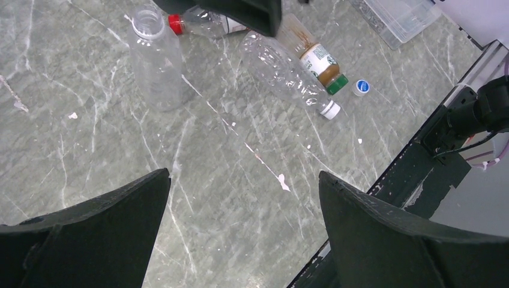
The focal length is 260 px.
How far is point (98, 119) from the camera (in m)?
0.42
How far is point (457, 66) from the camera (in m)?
0.60
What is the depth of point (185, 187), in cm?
41.7
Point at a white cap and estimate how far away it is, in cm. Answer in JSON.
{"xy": [333, 108], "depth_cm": 45.7}
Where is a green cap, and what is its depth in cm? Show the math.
Location: (340, 82)
Edges: (328, 92), (345, 77)
Size in pixels = √((345 - 328)² + (92 - 77)²) = 23 px
Actual size ≈ 4.1 cm
Depth = focal length · actual size / size in pixels = 260 · 4.1 / 23 = 46.3 cm
